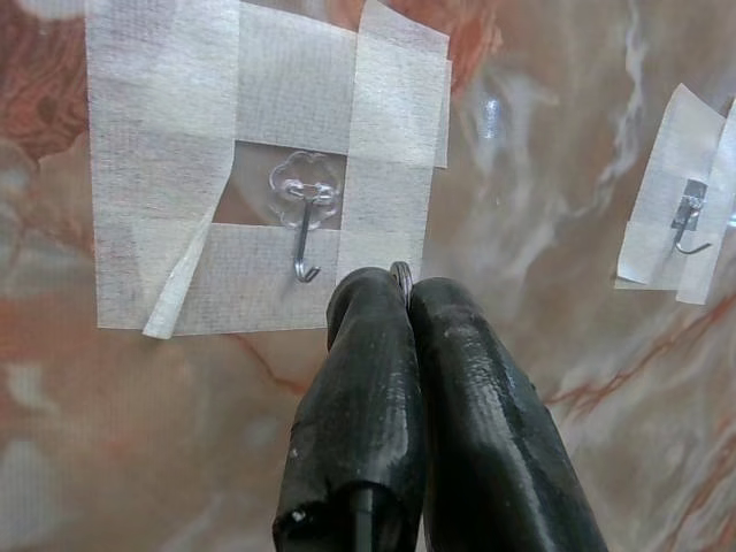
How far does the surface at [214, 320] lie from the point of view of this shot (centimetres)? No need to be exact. Looks like 14 centimetres.
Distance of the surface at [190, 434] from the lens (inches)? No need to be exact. Roughly 6 inches.
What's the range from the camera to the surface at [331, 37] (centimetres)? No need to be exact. The depth is 13 centimetres.
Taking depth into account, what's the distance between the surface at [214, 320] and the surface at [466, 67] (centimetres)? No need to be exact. Close to 11 centimetres.
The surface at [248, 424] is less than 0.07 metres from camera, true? No
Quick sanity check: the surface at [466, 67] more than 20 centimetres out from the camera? No
